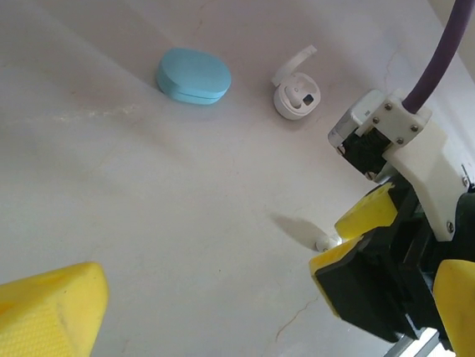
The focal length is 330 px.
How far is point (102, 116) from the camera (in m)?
0.237
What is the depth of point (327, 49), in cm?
41.6
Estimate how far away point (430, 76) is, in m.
0.130
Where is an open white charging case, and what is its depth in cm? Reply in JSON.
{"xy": [295, 97], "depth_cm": 31.9}
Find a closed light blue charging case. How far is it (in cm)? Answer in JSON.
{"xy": [193, 76], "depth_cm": 26.0}
